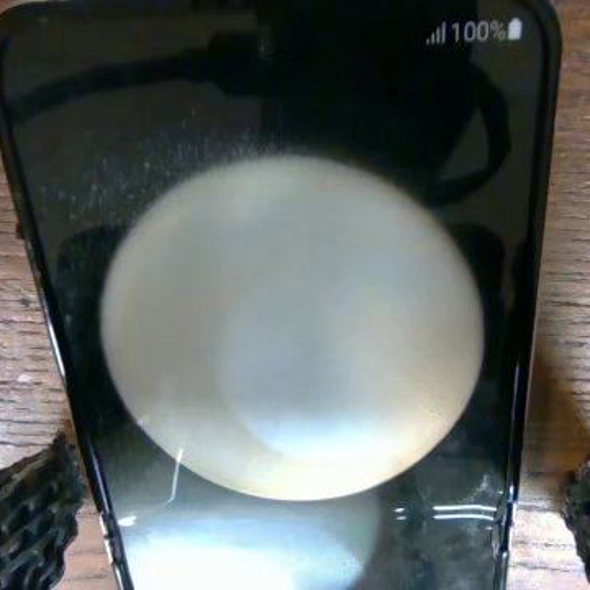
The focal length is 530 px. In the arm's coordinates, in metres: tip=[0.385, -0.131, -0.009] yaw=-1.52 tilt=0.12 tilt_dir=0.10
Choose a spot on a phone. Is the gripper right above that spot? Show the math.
Phone: at (148, 90)
Spot straight below the gripper: (331, 484)
Gap right in the picture ≈ -0.026 m
Gap up in the picture ≈ 0.065 m
Picture right, in the arm's axes = (cos(yaw), sin(yaw)) = (cos(-1.52), sin(-1.52)) = (0.051, -0.999)
Picture up, in the arm's axes = (-sin(yaw), cos(yaw)) = (0.999, 0.051)
Move = gap right × picture right + gap up × picture up = -0.026 × (0.051, -0.999) + 0.065 × (0.999, 0.051) = (0.064, 0.029) m
Target = tip + move = (0.385, -0.131) + (0.064, 0.029) = (0.449, -0.102) m
Length of the move = √(0.064² + 0.029²) = 0.070 m
Lined up (within 0.02 m)? 0.070 ≥ 0.02, so no
